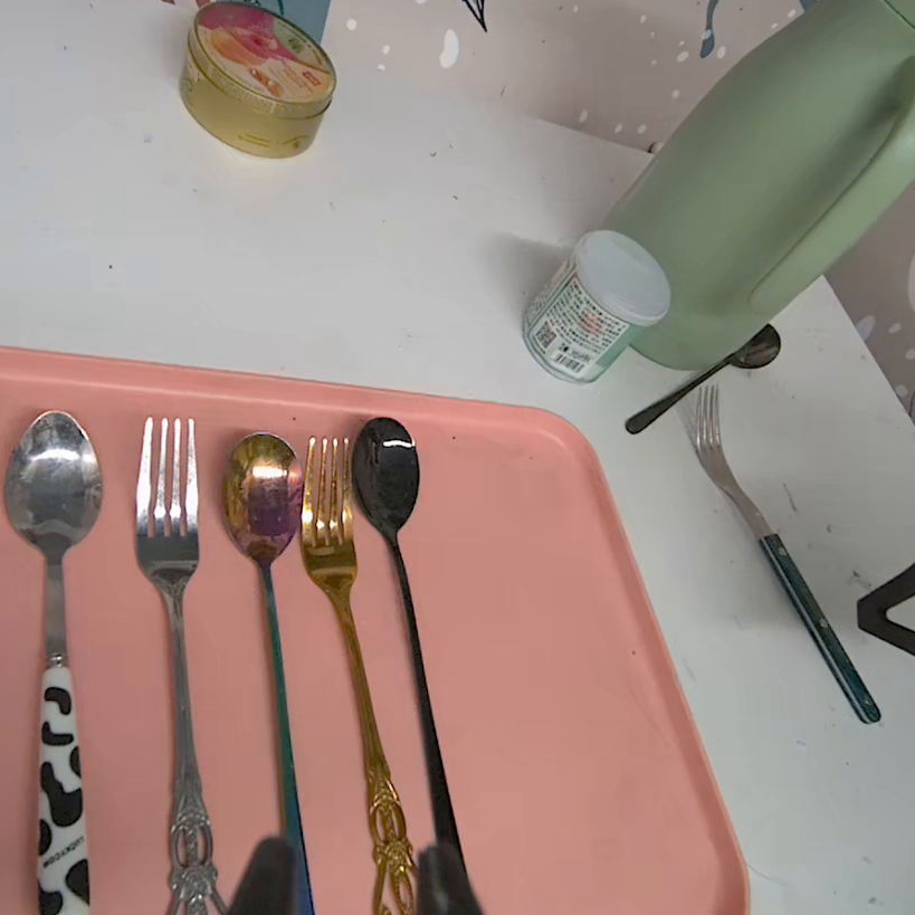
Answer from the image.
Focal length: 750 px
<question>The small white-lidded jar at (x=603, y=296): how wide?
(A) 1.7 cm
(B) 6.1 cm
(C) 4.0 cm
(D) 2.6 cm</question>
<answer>(B) 6.1 cm</answer>
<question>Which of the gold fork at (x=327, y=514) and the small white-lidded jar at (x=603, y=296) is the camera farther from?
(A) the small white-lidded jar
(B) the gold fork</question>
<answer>(A) the small white-lidded jar</answer>
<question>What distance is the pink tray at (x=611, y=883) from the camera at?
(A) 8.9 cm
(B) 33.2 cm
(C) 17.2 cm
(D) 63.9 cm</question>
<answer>(B) 33.2 cm</answer>
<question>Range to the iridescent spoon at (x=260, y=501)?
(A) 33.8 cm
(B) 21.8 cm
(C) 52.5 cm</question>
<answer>(A) 33.8 cm</answer>
